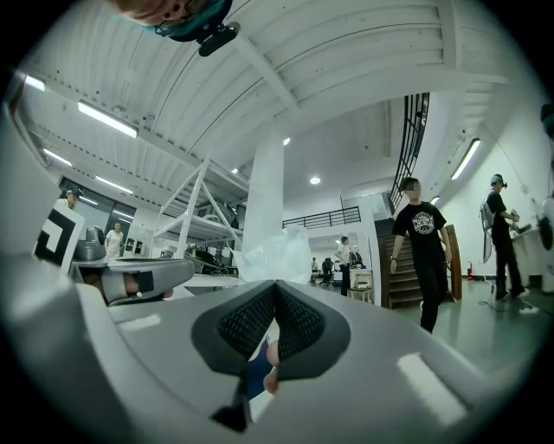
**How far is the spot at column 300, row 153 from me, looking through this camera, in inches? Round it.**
199 in

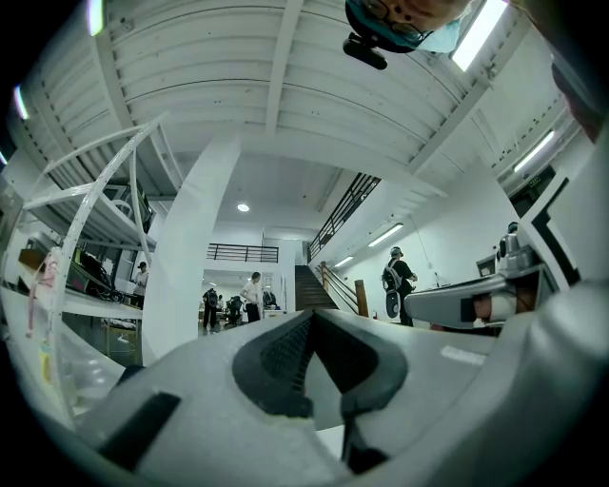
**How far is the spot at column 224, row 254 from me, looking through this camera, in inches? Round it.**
216 in

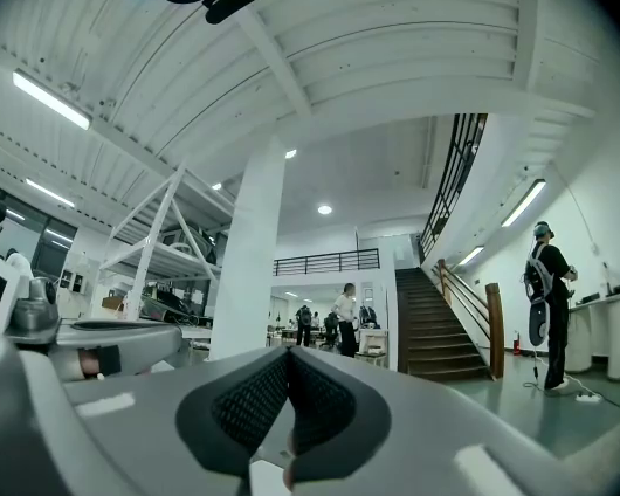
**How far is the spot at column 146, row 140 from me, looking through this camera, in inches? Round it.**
56 in

